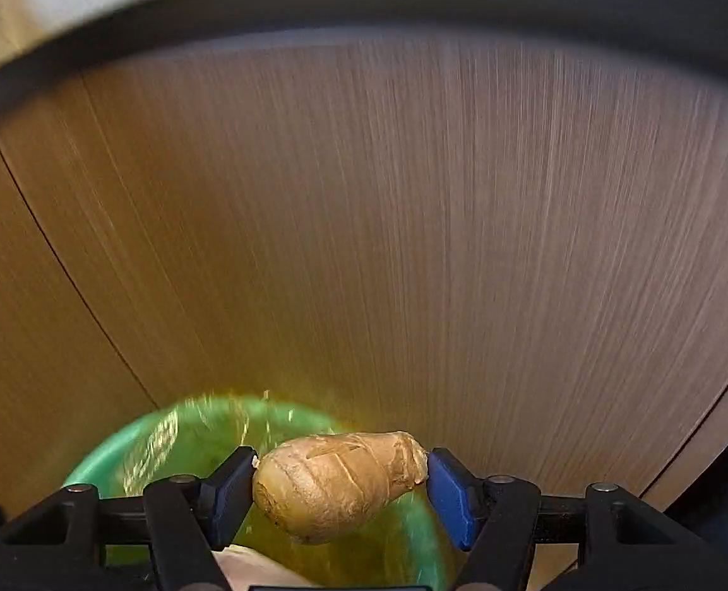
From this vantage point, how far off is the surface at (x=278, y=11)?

14.6 cm.

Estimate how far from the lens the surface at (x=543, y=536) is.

8.2 cm.

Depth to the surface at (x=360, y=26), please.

14.1 cm.

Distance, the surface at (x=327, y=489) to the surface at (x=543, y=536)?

5.5 cm.

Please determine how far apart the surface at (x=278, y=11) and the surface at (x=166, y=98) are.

8.5 cm.

